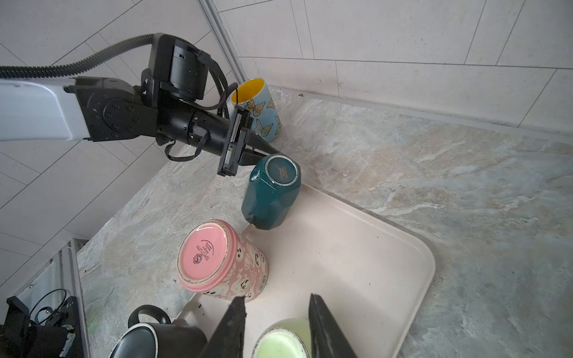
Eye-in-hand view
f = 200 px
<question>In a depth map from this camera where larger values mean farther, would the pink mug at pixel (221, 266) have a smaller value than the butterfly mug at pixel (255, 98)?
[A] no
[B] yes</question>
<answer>B</answer>
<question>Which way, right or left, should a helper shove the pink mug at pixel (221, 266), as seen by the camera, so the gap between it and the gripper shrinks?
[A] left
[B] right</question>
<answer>B</answer>
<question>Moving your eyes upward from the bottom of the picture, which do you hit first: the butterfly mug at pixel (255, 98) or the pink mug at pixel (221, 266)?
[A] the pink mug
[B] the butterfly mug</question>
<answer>A</answer>
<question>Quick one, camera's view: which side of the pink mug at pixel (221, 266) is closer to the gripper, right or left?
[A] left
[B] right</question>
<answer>B</answer>
